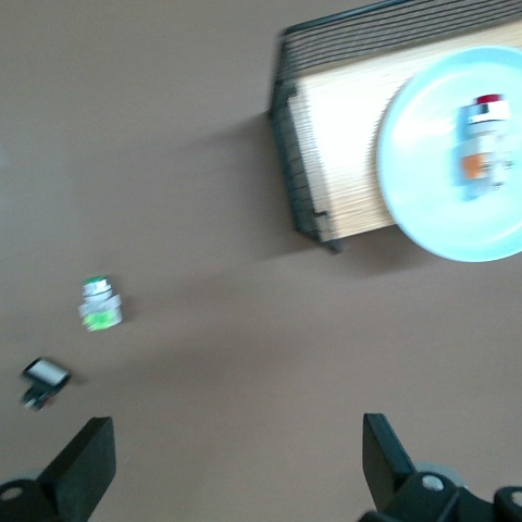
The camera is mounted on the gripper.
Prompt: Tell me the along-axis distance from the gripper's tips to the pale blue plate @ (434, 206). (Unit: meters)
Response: 0.229 m

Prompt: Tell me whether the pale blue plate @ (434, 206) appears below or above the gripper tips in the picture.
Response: Above

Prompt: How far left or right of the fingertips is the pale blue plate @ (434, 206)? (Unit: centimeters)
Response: Right 16.2 cm

